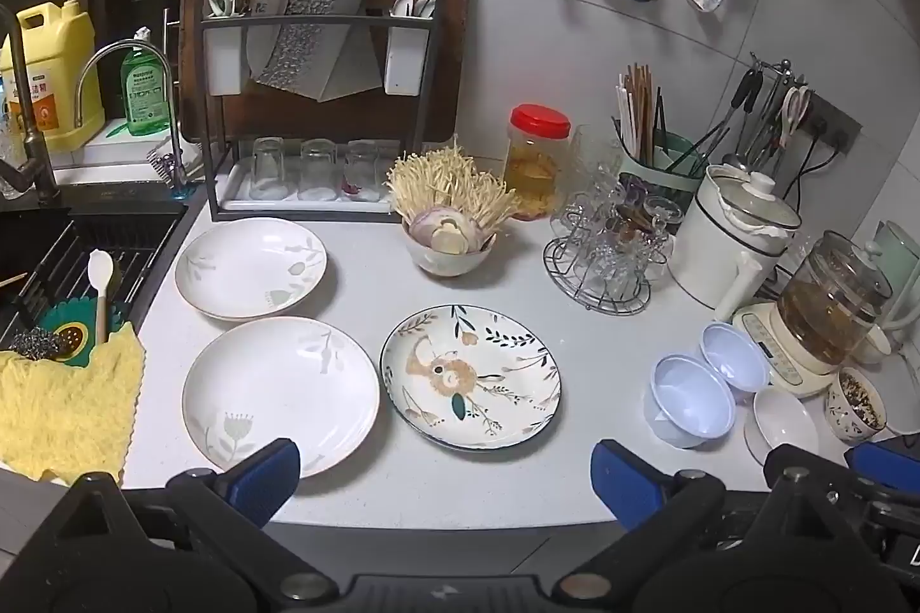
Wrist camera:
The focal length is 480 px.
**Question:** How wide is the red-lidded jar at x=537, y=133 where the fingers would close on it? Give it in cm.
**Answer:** 9.0cm

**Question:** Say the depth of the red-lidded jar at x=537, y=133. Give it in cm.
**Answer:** 65.3cm

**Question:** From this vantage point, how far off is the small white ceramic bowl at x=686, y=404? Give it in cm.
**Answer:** 53.2cm

